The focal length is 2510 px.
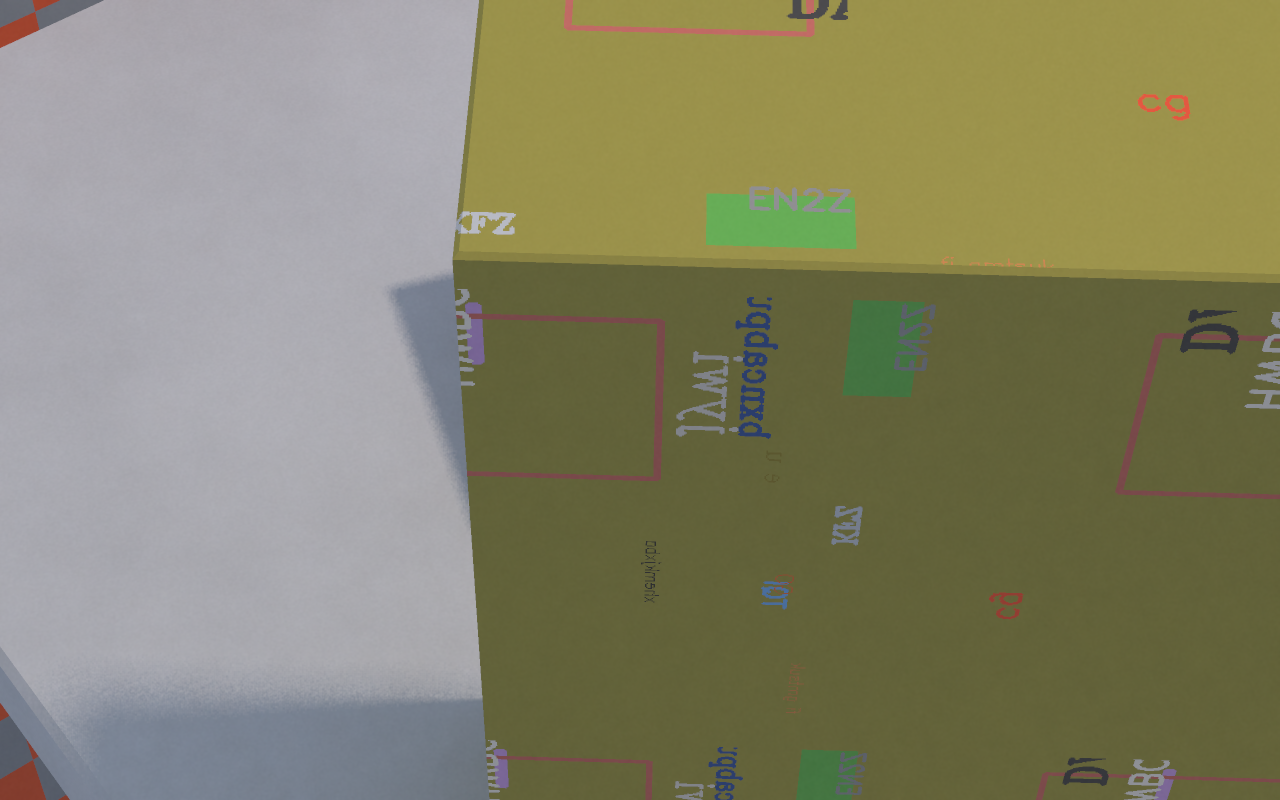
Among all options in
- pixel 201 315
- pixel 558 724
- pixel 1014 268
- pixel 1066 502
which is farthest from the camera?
pixel 201 315

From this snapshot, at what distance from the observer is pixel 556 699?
1.295ft

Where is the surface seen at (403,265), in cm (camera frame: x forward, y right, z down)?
(58.1, -5.5, -3.1)

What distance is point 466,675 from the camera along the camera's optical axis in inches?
20.05

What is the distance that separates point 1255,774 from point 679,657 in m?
0.098

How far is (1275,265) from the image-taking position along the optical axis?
31.7 centimetres

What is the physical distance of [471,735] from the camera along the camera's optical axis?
500mm

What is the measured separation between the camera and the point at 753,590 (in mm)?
370

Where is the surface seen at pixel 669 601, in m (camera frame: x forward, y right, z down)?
(0.373, 0.004, 0.030)

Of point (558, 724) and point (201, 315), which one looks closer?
point (558, 724)

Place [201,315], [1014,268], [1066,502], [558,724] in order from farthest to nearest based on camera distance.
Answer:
[201,315]
[558,724]
[1066,502]
[1014,268]

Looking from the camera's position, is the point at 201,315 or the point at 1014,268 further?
the point at 201,315

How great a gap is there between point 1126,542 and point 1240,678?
0.041 meters

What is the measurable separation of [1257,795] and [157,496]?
0.244 meters

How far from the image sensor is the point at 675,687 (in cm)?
39.1

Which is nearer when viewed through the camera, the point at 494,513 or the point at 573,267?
the point at 573,267

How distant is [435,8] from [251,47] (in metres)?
0.048

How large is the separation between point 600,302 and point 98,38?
13.47 inches

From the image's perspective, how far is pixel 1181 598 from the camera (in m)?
0.369

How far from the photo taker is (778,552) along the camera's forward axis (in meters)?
0.363

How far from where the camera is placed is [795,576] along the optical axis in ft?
1.205

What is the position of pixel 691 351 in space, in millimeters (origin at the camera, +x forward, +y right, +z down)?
(329, 7, -6)

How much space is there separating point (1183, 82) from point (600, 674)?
0.417 ft
